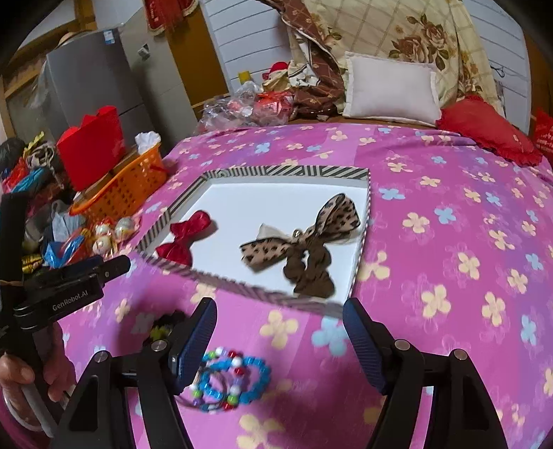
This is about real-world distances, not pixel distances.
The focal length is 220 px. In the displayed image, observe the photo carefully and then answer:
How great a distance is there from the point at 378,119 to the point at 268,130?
41.9 centimetres

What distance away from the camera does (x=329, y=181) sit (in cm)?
34.4

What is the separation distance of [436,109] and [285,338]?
3.009ft

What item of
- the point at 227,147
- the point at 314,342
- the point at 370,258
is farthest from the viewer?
the point at 227,147

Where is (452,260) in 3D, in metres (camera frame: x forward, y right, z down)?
(0.195, 0.210, 0.036)

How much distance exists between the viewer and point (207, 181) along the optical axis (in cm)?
44.5

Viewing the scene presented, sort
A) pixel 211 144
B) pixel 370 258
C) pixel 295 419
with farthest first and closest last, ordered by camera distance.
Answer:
pixel 211 144 > pixel 370 258 > pixel 295 419

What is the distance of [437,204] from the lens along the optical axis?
26.7 centimetres

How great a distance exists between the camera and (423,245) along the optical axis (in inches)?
8.77

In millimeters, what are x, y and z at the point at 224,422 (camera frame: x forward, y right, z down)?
(129, -47, 173)

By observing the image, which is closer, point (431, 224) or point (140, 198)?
point (431, 224)

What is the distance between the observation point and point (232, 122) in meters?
0.836

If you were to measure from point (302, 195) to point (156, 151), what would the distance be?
44.2 cm

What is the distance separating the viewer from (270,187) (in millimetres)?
385

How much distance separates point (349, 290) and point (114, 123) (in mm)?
653

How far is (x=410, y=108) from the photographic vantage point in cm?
61.6

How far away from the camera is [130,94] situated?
96.9 centimetres

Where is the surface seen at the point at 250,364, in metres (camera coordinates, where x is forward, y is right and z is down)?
(0.167, -0.024, 0.126)

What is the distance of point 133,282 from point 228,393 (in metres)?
0.254

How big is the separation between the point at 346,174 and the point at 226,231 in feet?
0.672

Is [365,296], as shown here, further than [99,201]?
No

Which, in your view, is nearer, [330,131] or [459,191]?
[459,191]

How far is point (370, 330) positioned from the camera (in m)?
0.077
